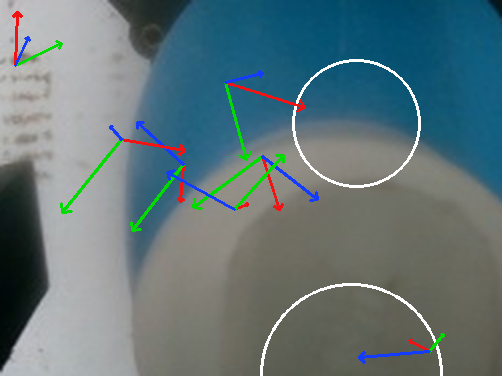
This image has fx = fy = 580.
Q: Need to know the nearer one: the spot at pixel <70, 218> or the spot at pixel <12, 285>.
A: The spot at pixel <12, 285>.
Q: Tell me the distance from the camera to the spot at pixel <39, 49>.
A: ~12.5 in.
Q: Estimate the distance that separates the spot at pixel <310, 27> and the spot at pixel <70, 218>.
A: ~11.4 in.
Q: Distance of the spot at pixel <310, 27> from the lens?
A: ~2.6 in.
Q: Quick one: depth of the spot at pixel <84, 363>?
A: ~13.8 in.
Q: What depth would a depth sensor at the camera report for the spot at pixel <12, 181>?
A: ~3.5 in.
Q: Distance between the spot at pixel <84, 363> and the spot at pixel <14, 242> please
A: ~11.3 in.
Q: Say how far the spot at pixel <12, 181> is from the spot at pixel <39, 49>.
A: ~10.1 in.
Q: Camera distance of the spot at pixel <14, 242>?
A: ~3.5 in.
